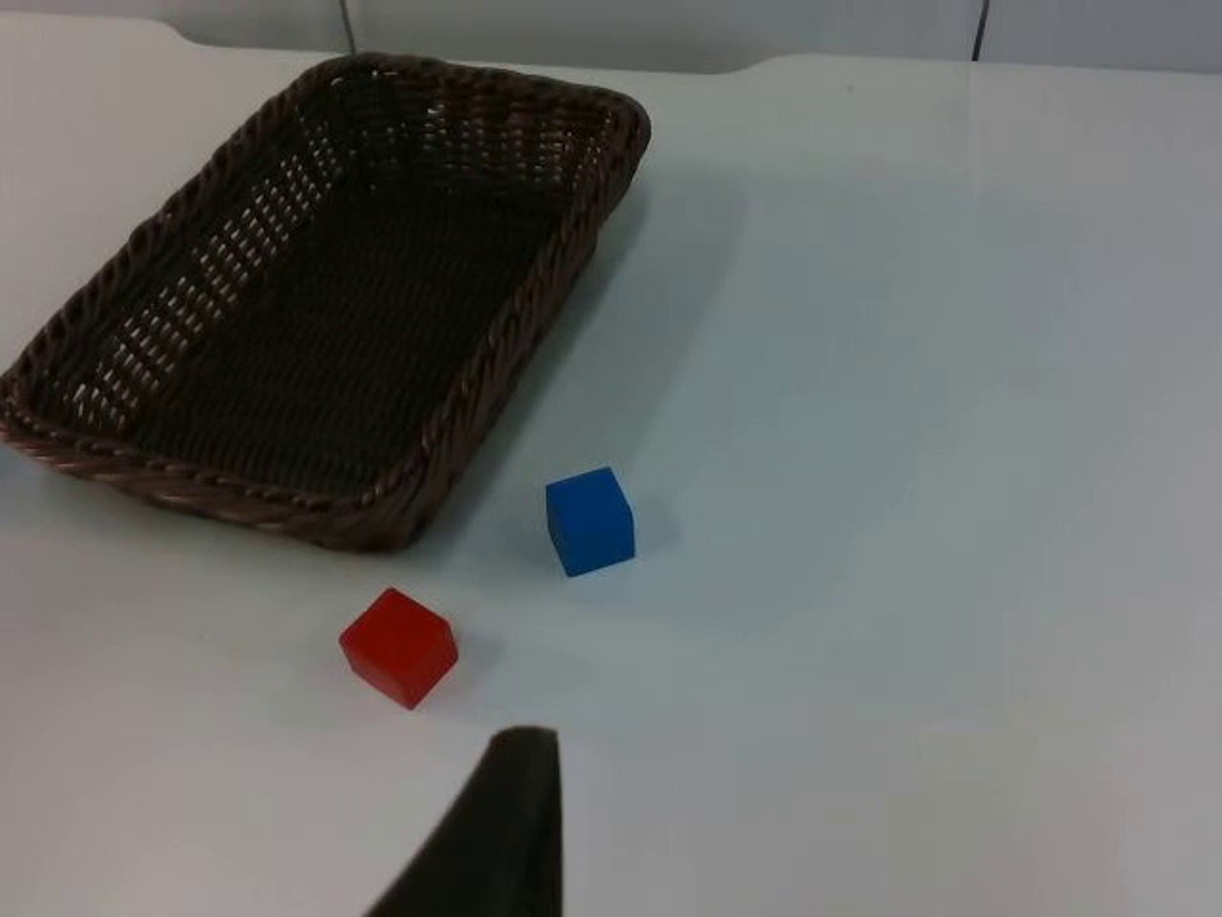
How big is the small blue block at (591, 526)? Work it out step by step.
Physical size ≈ 4.0 cm
Edge pixels: (576, 475), (604, 567)
Size in pixels = √((604 - 576)² + (567 - 475)²) = 96 px
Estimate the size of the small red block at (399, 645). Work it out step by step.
Physical size ≈ 3.8 cm
Edge pixels: (364, 614), (438, 680)
Size in pixels = √((438 - 364)² + (680 - 614)²) = 99 px
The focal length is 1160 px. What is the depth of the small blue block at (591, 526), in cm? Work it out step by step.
Distance = focal length · physical size / size in pixels = 1160 · 4.0 / 96 = 48.3 cm
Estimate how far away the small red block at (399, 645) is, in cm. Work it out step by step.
Distance = focal length · physical size / size in pixels = 1160 · 3.8 / 99 = 44.5 cm
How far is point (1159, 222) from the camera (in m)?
0.613
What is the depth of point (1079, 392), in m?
0.536
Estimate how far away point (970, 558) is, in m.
0.478
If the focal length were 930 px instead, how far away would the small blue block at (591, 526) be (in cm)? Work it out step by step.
Distance = focal length · physical size / size in pixels = 930 · 4.0 / 96 = 38.8 cm
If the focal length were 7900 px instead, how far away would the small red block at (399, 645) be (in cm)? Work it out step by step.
Distance = focal length · physical size / size in pixels = 7900 · 3.8 / 99 = 303.2 cm
